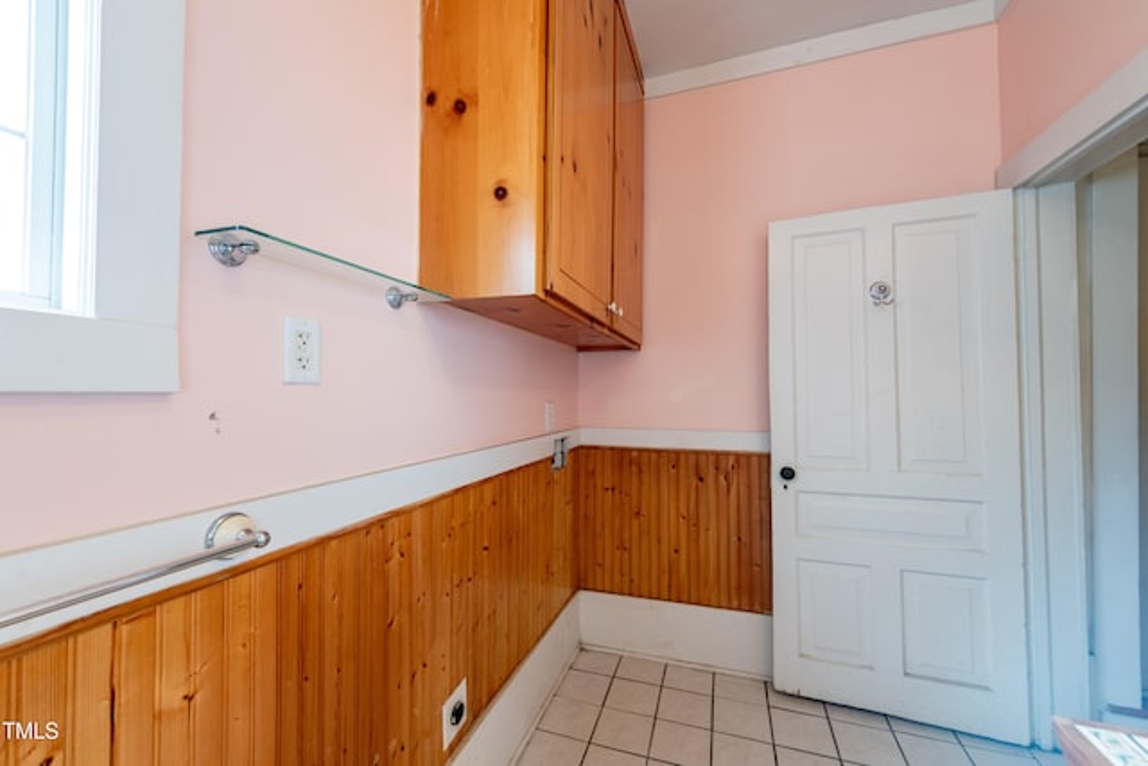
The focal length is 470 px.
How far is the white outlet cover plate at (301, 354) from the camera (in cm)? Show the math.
Endpoints: (301, 318), (301, 384)
Actual size ≈ 11.9 cm
Size in the image = 384 − 318 = 66 px
Distance from the camera = focal length × actual size / size in the image = 470 × 11.9 / 66 = 84.7 cm
